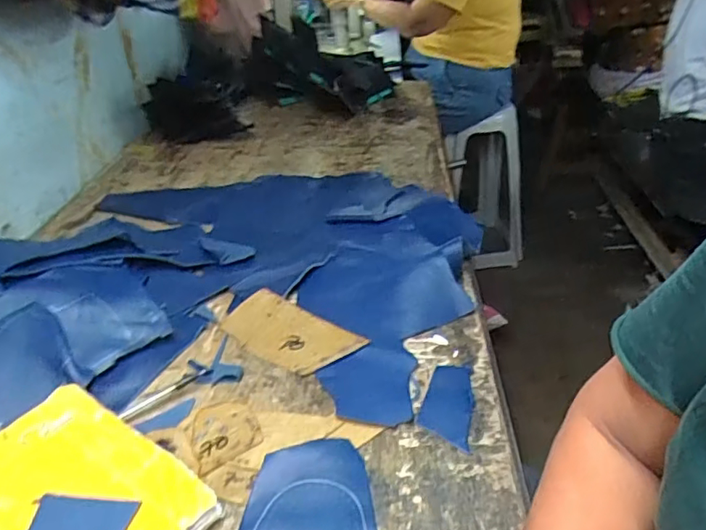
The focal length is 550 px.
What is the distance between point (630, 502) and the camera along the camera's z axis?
1.020 ft

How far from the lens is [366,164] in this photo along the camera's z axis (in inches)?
38.99

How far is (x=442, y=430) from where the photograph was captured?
47.5 centimetres

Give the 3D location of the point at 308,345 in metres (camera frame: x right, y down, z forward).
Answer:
(-0.046, 0.084, 0.571)

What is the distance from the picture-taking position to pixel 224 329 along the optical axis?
1.979 ft

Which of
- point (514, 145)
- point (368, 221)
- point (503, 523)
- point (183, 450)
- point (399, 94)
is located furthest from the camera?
point (514, 145)

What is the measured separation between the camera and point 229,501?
16.93 inches

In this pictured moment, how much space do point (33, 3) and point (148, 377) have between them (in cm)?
59.2

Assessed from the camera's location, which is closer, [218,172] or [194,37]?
[218,172]

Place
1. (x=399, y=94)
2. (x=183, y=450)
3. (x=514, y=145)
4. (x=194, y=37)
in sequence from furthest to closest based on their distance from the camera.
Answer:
(x=514, y=145)
(x=399, y=94)
(x=194, y=37)
(x=183, y=450)

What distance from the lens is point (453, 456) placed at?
0.45 metres

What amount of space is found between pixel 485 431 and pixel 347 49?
1.75 m

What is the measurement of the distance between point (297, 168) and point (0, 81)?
44.2 cm

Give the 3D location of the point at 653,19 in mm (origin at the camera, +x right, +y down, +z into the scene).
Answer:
(976, -798, 1709)

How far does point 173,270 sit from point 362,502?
37.7 cm

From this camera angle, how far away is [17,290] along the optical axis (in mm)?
566

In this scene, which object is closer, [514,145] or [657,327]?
[657,327]

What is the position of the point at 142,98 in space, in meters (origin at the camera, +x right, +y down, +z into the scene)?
(-0.401, -0.319, 1.069)

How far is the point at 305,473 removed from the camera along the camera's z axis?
0.44 metres

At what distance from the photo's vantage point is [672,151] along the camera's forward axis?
1269 millimetres

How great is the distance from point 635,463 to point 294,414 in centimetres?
28.4

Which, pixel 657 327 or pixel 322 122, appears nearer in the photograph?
pixel 657 327

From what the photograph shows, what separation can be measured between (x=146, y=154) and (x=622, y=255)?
1673 millimetres
